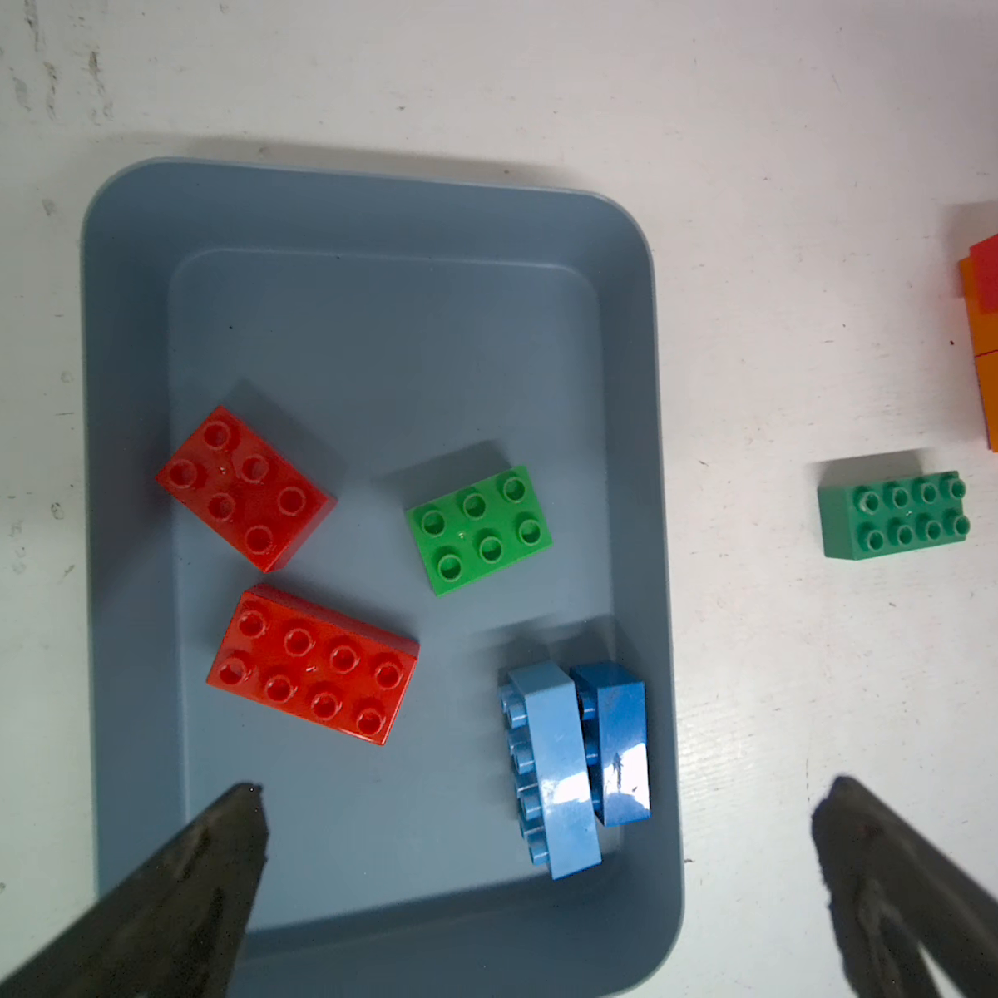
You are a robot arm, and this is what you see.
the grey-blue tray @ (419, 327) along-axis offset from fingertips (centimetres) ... 16.9
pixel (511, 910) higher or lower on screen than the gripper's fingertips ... lower
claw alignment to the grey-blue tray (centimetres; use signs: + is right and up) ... (-5.2, 4.1)
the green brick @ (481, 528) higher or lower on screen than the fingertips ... higher
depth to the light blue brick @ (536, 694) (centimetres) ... 20.0
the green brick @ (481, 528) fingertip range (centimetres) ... 12.2
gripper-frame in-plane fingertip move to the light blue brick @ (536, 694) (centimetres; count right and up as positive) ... (-0.4, -6.3)
